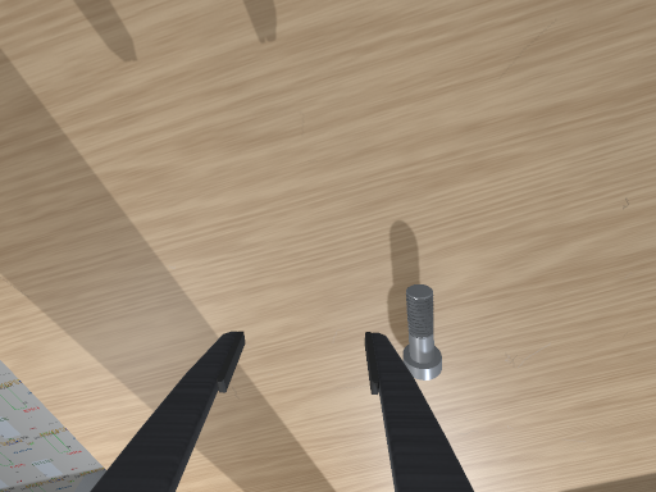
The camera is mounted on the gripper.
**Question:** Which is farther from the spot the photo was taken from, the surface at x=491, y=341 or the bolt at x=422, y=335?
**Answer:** The surface at x=491, y=341

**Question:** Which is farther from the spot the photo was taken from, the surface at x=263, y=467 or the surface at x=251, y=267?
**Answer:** The surface at x=263, y=467

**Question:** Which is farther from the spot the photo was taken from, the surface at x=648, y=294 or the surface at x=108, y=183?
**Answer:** The surface at x=648, y=294

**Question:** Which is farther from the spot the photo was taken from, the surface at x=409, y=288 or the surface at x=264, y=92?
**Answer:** The surface at x=409, y=288

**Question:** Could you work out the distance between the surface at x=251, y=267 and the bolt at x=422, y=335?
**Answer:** Approx. 0.084 m

